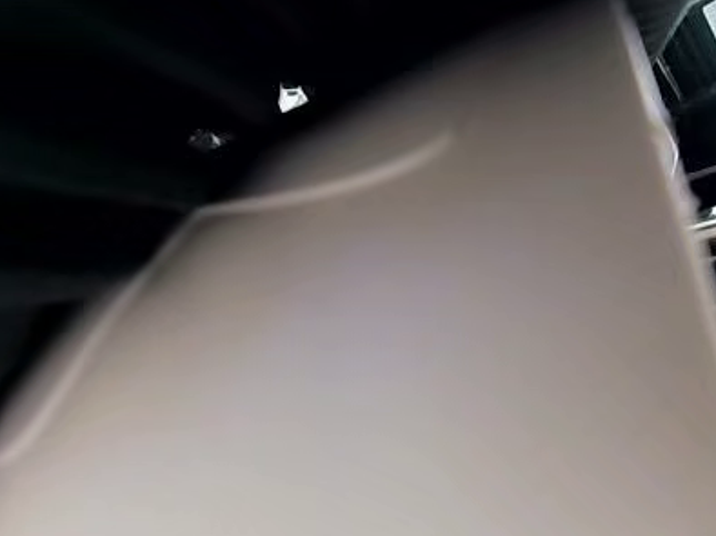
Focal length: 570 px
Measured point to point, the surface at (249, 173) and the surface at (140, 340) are 2.1 cm apart.
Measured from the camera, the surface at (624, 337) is 4.0 cm away.
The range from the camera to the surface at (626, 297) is 4.1 cm.
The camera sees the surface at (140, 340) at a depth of 6.1 cm.
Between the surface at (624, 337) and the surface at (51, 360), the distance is 5.8 cm.
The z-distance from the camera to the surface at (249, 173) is 6.4 cm.
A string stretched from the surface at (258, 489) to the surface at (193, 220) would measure 3.1 cm.
